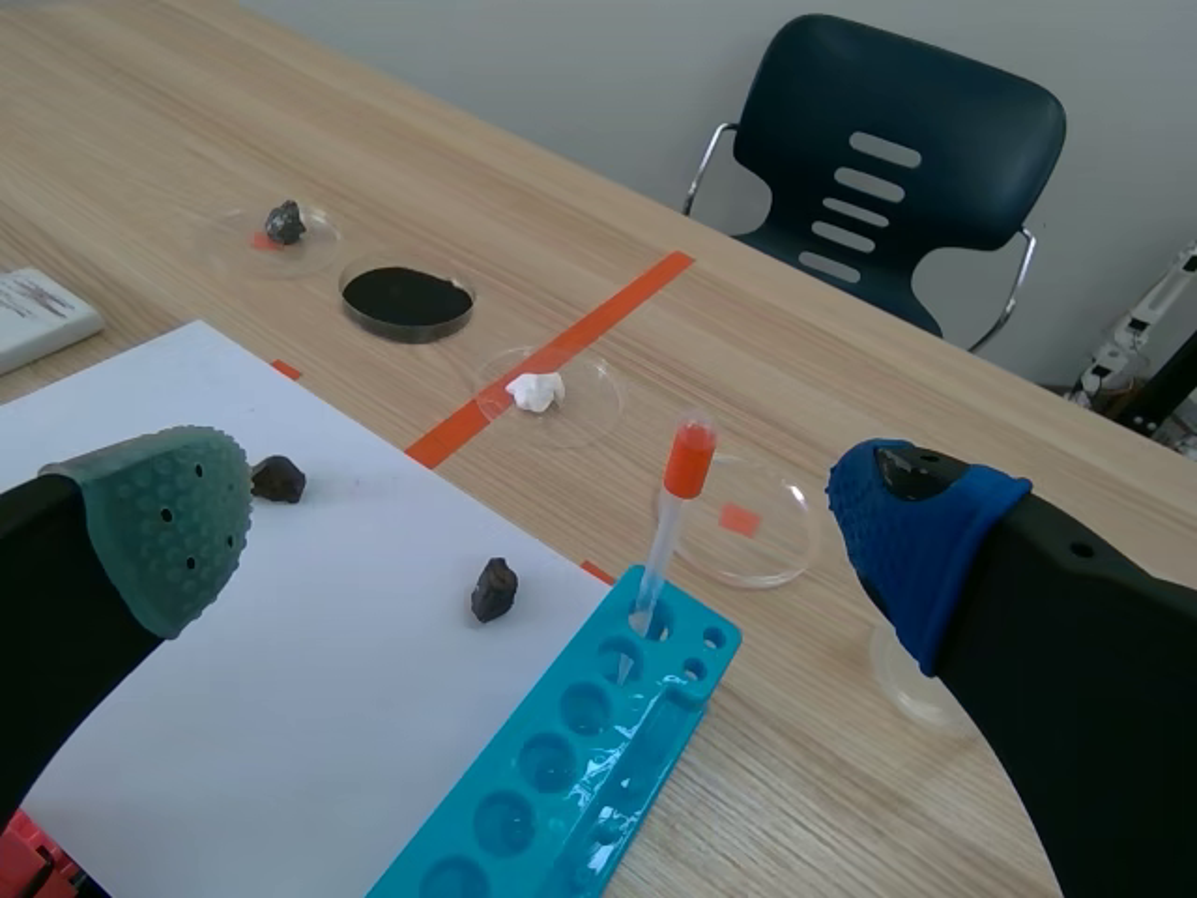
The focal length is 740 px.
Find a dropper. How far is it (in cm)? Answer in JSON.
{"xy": [659, 543], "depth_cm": 24.7}
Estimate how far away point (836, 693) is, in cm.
34.7
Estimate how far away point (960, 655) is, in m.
0.090
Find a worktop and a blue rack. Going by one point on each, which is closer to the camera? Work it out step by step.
Worktop: pixel (283, 131), depth ≈ 61.9 cm
Blue rack: pixel (563, 788), depth ≈ 22.3 cm
Compare the depths: 22.3 < 61.9
Closer to the camera: blue rack
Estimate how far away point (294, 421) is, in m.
0.394
